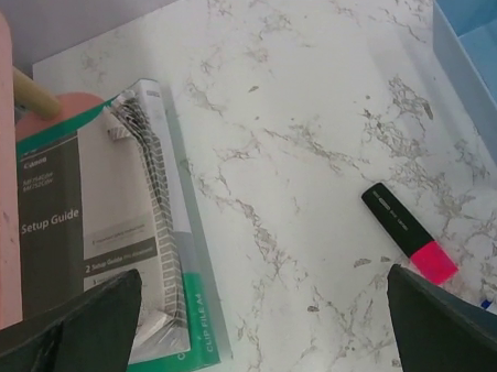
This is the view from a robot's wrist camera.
### On a slide of this picture viewed from its printed side, which way from the pink cap near column 434, row 263 is the green clip file near column 119, row 225, right or left?
Left.

### If this image is rotated 90 degrees counterclockwise, would the green clip file near column 119, row 225 end up below or above the gripper?
Below.

### If this image were rotated 180 degrees, which side of the pink cap near column 434, row 263 would the gripper be on, right or left?
Right.

